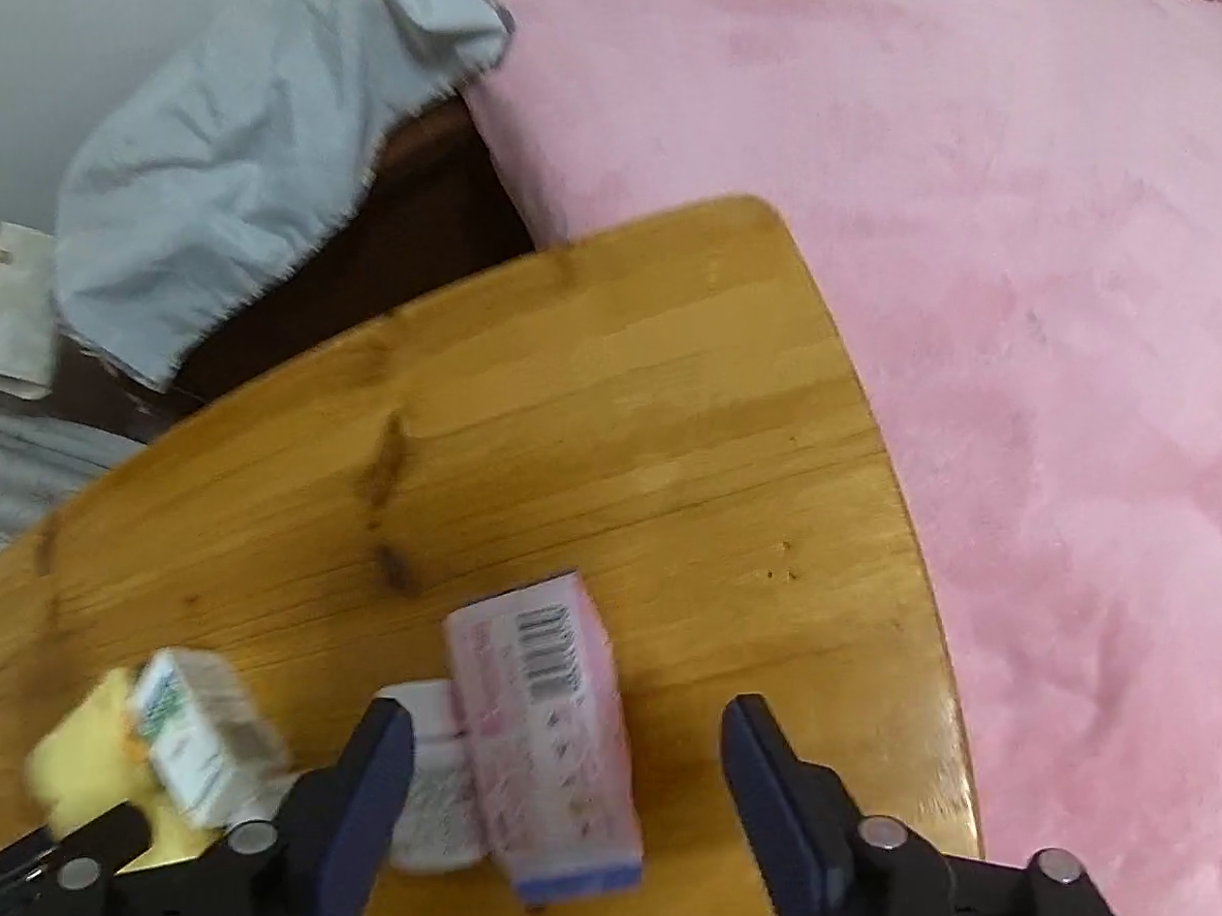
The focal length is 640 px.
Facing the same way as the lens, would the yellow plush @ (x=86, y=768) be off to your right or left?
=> Left.
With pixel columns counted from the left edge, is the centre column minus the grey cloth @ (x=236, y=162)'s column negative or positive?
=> Positive.
